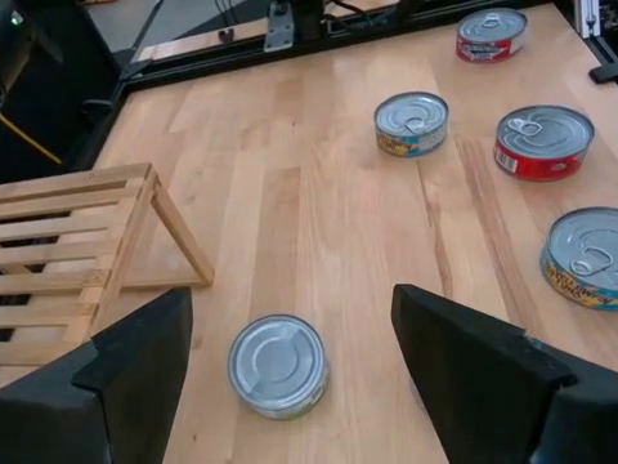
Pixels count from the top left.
- left or right of the jaws: the blue-sided can located at 600,263
- right
- What's the approach distance from the fingertips to the green-banded tin located at 277,361? In m, please.
- around 0.200 meters
- Tell me whether the jaws would still fall short of the blue-sided can located at 600,263 once pushed 0.088 meters along their axis. Write 1 for yes and 0 for no.
- 1
- Per the end effector's camera, does it need to go up or down to point at the green-banded tin located at 277,361?
- down
